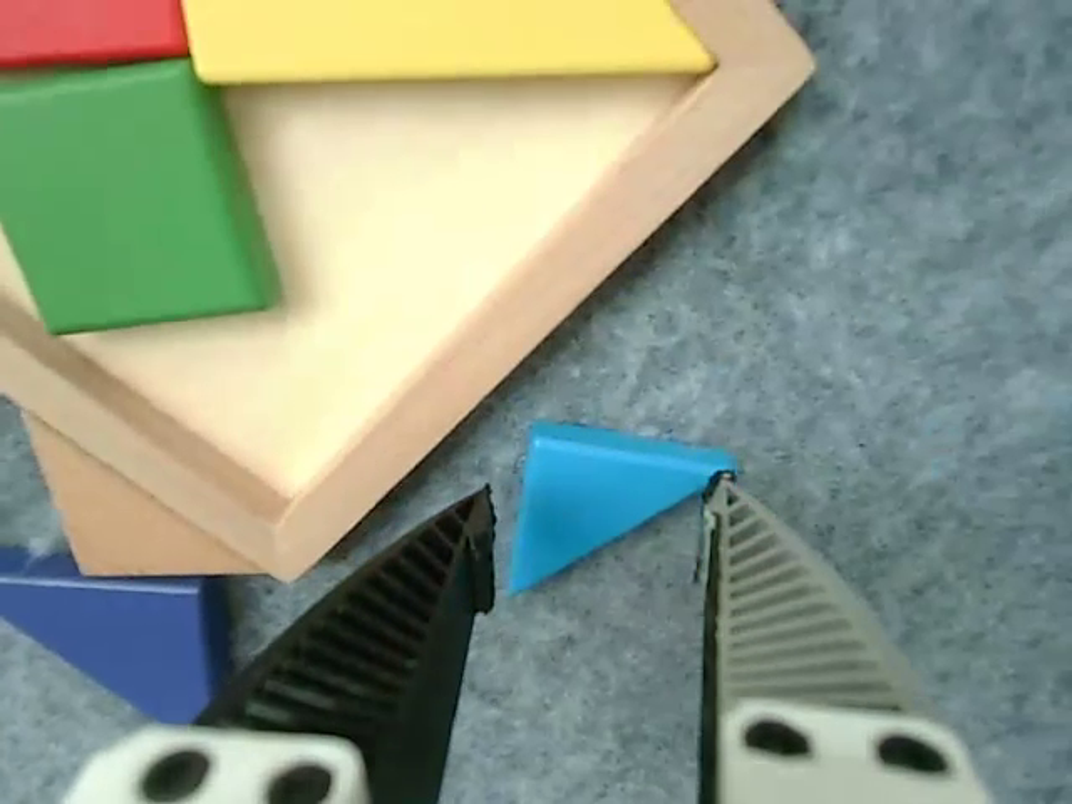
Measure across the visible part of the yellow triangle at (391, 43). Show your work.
True size ≈ 6.6 cm
Edge pixels: (190, 43), (702, 43)
Size in the image = 702 − 190 = 512 px
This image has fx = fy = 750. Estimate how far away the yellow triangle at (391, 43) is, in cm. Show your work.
Depth = focal length × true size ÷ size in the image = 750 × 6.6 ÷ 512 = 9.7 cm
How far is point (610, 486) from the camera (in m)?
0.126
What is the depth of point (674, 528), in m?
0.142
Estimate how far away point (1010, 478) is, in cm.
13.6
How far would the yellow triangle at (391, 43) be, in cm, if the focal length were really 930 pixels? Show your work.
Depth = focal length × true size ÷ size in the image = 930 × 6.6 ÷ 512 = 12.0 cm
